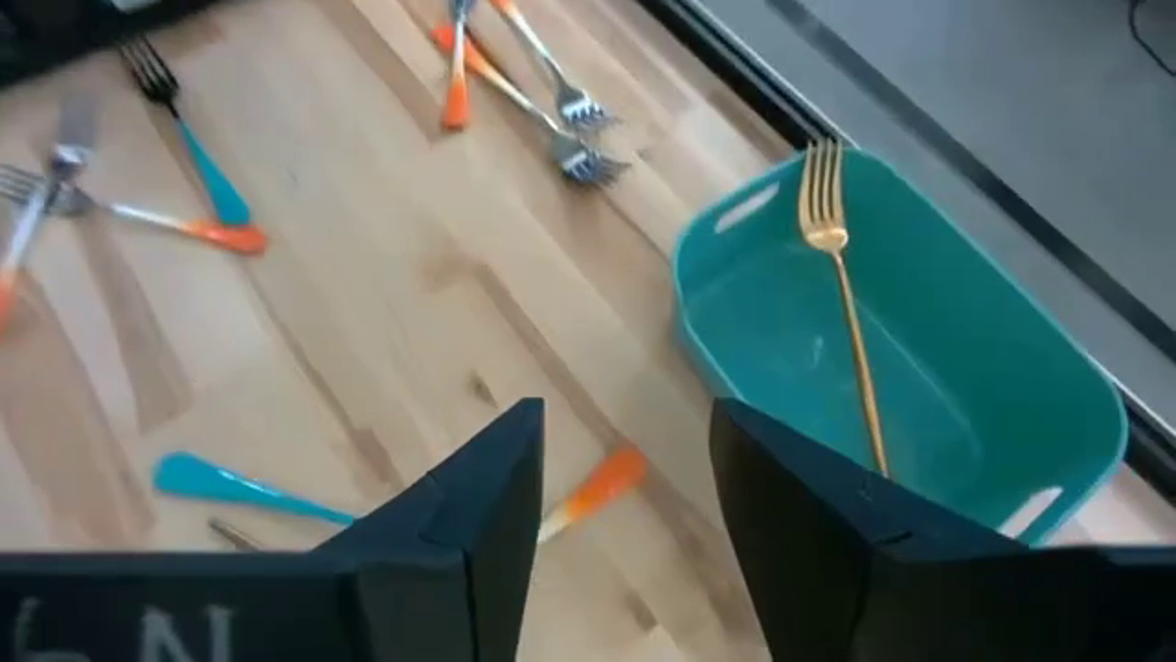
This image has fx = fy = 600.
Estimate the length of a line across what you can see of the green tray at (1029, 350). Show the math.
Actual size: about 21.1 cm
Edge pixels: (720, 200), (1061, 521)
Apparent size = sqrt((1061 - 720)^2 + (521 - 200)^2) = 468 px
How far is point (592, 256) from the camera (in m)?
0.383
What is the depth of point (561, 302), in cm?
36.9
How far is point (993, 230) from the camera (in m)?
1.501
